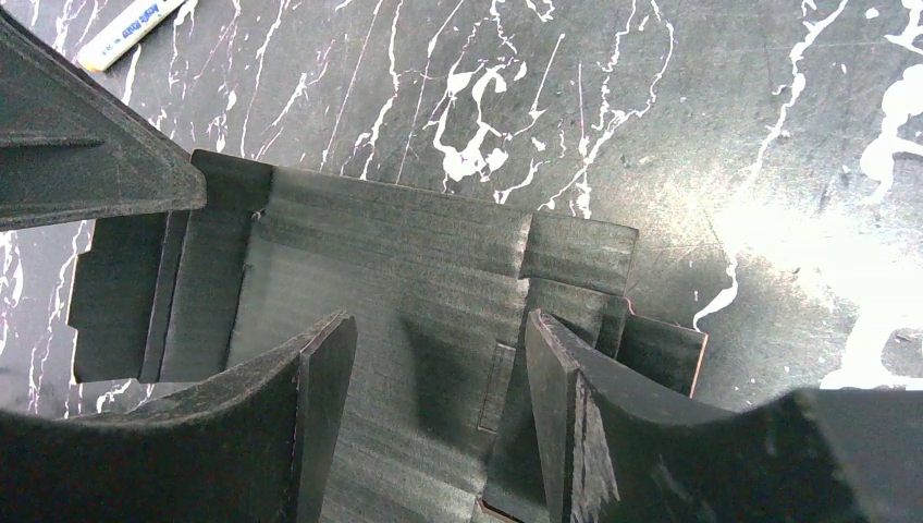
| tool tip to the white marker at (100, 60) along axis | 18.5 cm. |
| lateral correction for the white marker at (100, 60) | Left. |
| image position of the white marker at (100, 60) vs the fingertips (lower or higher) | Higher. |
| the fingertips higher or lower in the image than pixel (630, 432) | Higher. |
